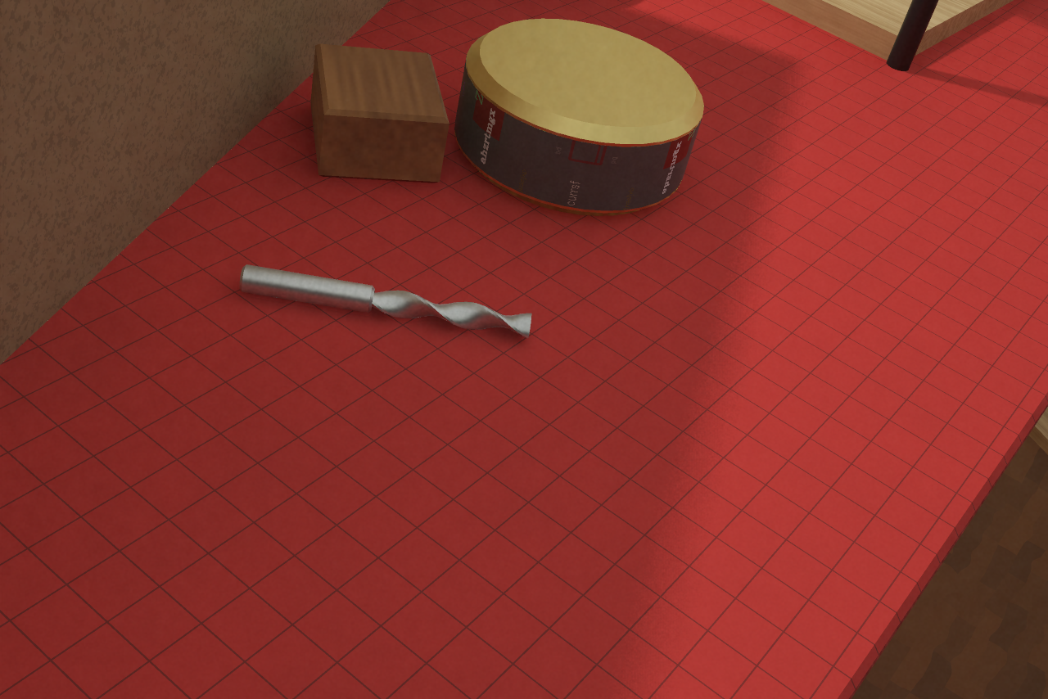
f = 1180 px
depth of the block at (377, 114)
Report lengths in centimeters.

about 37.9 centimetres

Taking 71 centimetres as the threshold, is the point at (538, 143) beyond it from the camera? Answer yes or no.

no

The block at (377, 114) is how far from the can at (576, 116) (centimeters)?

about 6.4 centimetres

Please report the distance between the lens and the can at (576, 116). Report lengths in centimeters.

about 38.3 centimetres

does the point at (641, 286) sit closer to the lens than the point at (80, 295) does
Answer yes or no.

no

Tell me the distance from the camera to the point at (15, 279). Report lengths in centimeters.

about 29.2 centimetres

